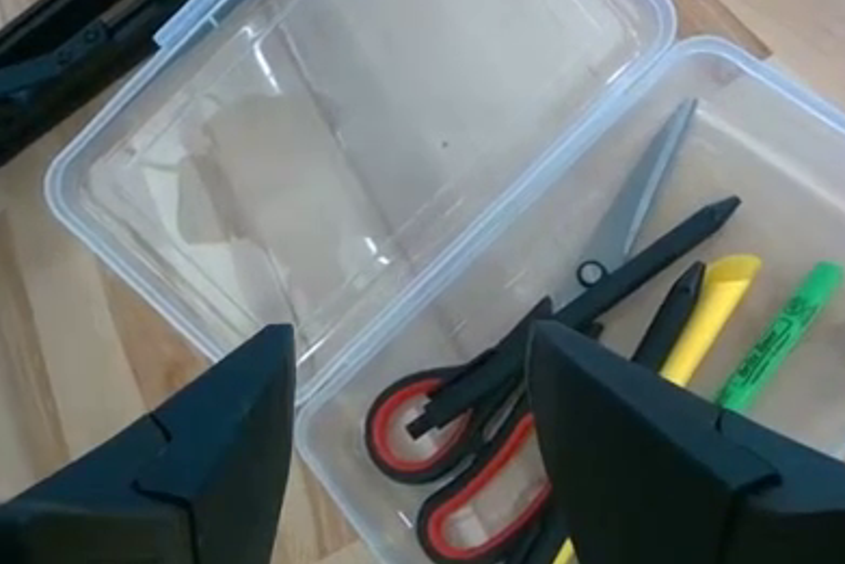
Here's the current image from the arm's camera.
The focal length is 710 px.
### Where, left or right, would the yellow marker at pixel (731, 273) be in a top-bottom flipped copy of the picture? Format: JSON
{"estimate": "right"}

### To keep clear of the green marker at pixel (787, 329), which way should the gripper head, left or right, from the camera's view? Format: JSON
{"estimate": "left"}

